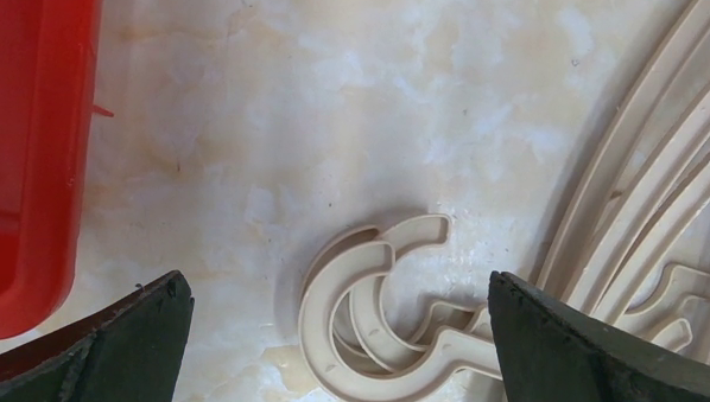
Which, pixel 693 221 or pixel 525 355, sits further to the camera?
pixel 693 221

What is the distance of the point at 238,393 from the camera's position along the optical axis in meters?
0.24

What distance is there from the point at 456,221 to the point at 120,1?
0.596 feet

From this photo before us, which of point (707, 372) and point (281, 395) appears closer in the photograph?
point (707, 372)

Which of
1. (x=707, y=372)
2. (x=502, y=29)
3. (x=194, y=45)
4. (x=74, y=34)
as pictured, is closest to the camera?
(x=707, y=372)

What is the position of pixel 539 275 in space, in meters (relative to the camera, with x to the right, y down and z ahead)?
(0.094, 0.039, 0.265)

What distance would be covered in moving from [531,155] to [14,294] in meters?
0.23

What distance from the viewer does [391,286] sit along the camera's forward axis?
24.9 centimetres

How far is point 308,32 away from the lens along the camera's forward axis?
234mm

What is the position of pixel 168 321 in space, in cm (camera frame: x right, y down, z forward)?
(-4.7, 3.1, 12.7)

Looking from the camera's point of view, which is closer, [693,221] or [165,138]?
[165,138]

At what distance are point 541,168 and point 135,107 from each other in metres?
0.20

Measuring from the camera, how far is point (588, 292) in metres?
0.26

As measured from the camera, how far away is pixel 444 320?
10.06 inches

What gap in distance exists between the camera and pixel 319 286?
22.9 centimetres

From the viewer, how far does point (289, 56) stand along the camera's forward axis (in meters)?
0.23

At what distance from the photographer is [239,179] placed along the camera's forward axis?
232mm

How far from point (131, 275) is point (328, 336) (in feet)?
0.30

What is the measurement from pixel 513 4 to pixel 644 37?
0.07 meters

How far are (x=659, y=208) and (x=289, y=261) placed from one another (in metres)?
0.19

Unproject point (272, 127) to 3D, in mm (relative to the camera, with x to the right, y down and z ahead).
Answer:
(-38, -33, 234)

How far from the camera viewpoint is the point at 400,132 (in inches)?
9.69

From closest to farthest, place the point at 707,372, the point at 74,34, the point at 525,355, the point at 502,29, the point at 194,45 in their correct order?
the point at 707,372
the point at 525,355
the point at 74,34
the point at 194,45
the point at 502,29
